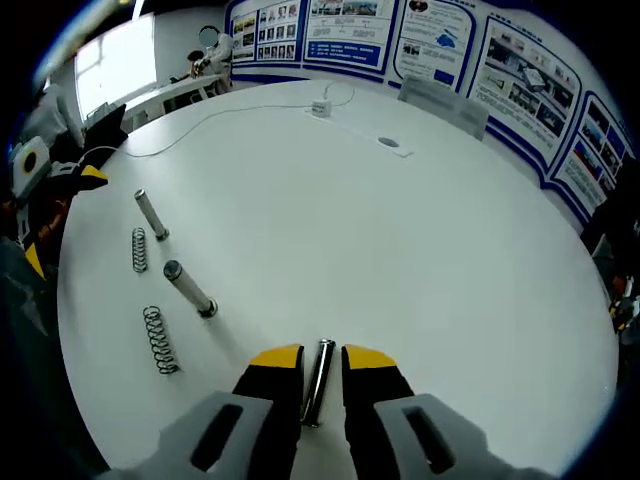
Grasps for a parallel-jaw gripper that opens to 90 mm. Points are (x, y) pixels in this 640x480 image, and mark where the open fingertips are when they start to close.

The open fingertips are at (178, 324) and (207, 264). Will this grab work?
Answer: Yes

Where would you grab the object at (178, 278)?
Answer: [[175, 311], [209, 275]]

